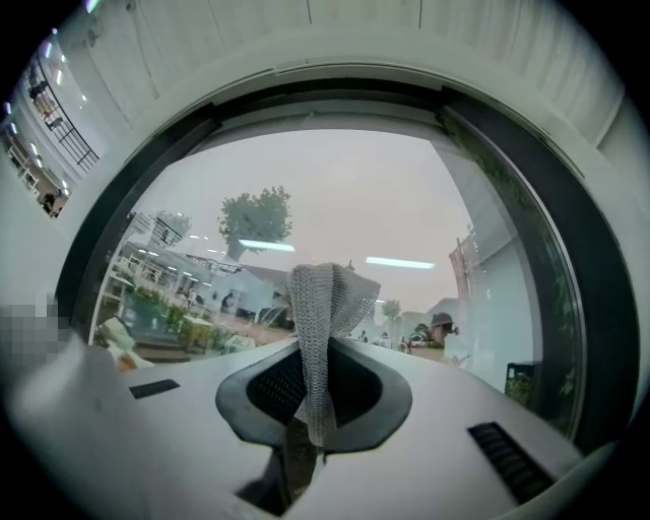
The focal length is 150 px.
Q: What distance is pixel column 311, row 342 from the camera at, in centimetres? Number only.
A: 22.3
